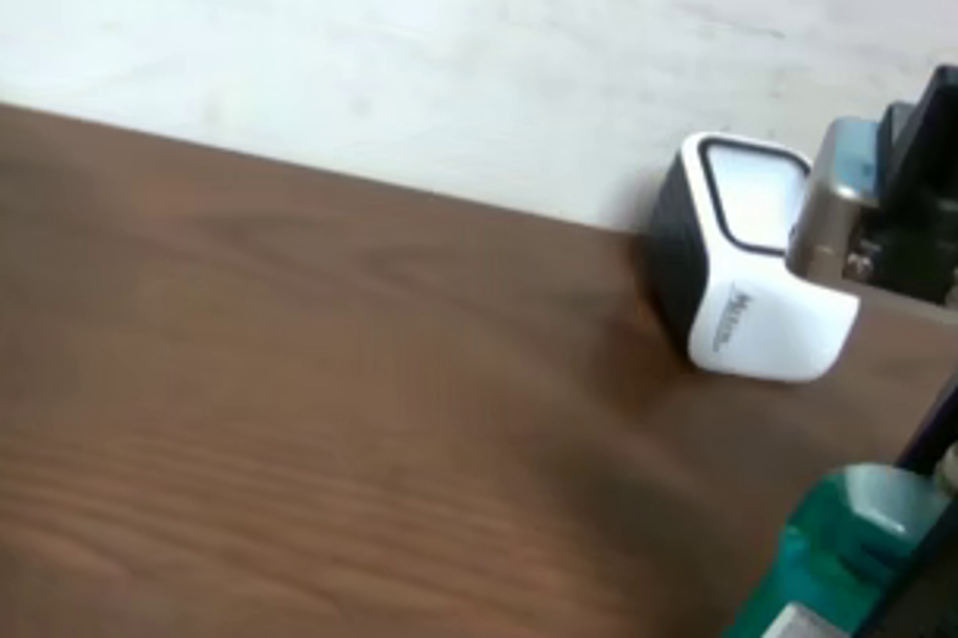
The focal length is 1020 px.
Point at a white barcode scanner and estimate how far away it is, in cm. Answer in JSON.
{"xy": [755, 322], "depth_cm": 52.7}
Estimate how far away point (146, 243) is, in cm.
52.3
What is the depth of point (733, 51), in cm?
59.3
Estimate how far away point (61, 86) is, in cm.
61.3
